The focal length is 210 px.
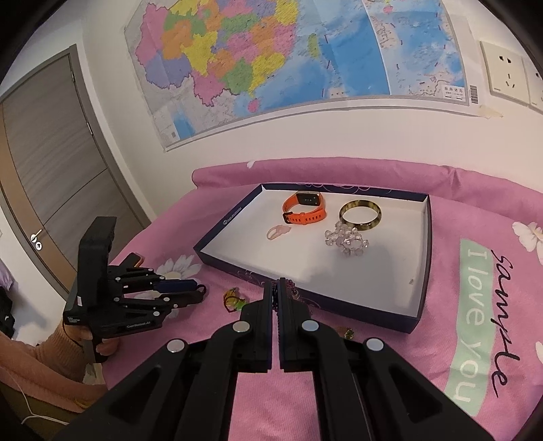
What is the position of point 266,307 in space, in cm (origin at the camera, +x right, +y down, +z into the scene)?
(-0.3, 3.4, 9.2)

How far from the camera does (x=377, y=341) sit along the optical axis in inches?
2.47

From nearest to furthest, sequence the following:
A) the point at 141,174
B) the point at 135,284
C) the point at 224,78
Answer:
1. the point at 135,284
2. the point at 224,78
3. the point at 141,174

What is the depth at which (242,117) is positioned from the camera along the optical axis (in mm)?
421

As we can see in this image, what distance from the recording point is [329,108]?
1.007 ft

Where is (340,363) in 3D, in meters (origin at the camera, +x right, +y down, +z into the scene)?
(0.022, 0.041, 0.055)

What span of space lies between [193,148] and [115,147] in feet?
3.198

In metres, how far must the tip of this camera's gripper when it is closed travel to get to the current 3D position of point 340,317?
0.092

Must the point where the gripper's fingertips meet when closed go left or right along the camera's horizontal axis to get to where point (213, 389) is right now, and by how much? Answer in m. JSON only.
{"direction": "left", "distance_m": 0.018}

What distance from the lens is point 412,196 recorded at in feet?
0.782

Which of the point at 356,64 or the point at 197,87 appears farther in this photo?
the point at 197,87

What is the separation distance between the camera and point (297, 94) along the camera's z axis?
31.7cm

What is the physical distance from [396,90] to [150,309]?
439 mm

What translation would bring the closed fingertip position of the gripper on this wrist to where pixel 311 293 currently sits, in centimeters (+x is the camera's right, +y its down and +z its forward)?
(3.4, 1.7, 5.3)

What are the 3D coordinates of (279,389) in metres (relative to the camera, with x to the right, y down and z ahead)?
(0.006, 0.134, 0.144)

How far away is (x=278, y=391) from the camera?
0.465 ft

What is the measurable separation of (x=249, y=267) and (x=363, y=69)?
1.144 feet

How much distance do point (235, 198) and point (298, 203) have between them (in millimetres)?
151

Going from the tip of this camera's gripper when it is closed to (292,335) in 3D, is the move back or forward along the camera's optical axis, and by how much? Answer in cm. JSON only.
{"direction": "back", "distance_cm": 5.5}

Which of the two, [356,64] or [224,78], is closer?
[356,64]

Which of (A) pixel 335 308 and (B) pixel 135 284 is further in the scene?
(B) pixel 135 284

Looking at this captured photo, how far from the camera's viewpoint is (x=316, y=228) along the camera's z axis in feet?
0.945

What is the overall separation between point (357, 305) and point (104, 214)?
1.517 m

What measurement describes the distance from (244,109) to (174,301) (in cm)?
40.6

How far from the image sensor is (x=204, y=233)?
0.377 m

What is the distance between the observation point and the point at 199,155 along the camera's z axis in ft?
1.984

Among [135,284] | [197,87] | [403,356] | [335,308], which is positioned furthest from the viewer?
[197,87]
